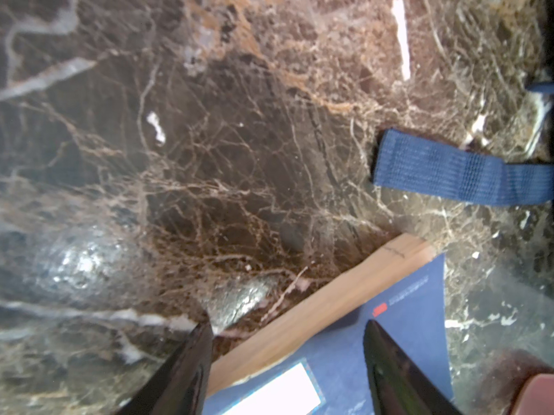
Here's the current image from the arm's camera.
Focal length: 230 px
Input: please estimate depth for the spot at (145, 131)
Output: 3.1 in
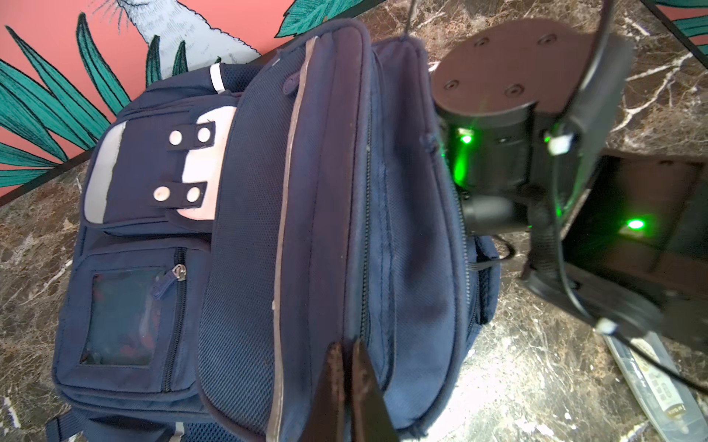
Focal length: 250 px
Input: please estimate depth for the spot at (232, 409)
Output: 5.2 in
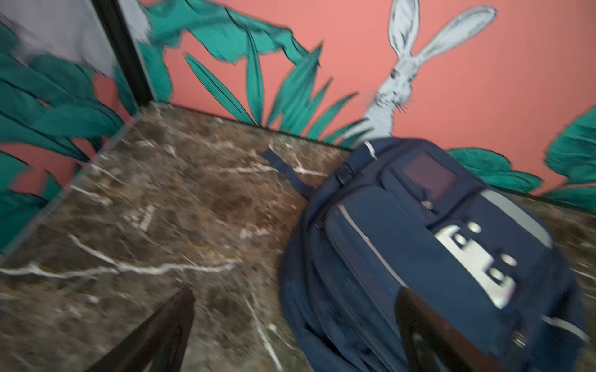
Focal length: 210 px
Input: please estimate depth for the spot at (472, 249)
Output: 13.1 in
